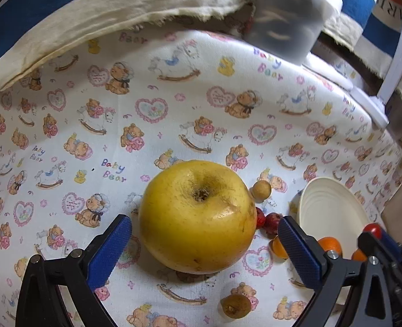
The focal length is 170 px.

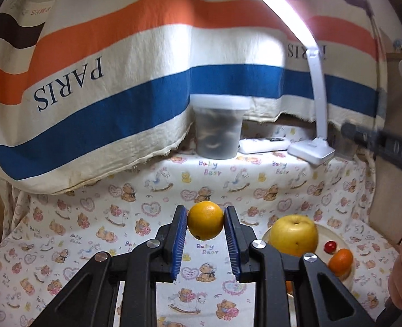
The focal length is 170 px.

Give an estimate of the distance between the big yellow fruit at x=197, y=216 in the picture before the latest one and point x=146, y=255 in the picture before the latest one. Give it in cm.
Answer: 8.0 cm
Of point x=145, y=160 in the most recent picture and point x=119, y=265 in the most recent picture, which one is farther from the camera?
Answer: point x=145, y=160 in the most recent picture
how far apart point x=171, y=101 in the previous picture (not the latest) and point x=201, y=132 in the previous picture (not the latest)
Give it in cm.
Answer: 5.2 cm
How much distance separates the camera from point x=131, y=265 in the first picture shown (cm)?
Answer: 12.3 cm
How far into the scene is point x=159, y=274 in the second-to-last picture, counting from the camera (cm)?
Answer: 12.4 cm
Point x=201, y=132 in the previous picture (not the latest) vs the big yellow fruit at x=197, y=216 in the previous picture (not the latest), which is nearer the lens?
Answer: the big yellow fruit at x=197, y=216 in the previous picture (not the latest)
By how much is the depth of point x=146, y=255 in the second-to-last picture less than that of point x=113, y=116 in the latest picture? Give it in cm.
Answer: 8.2 cm
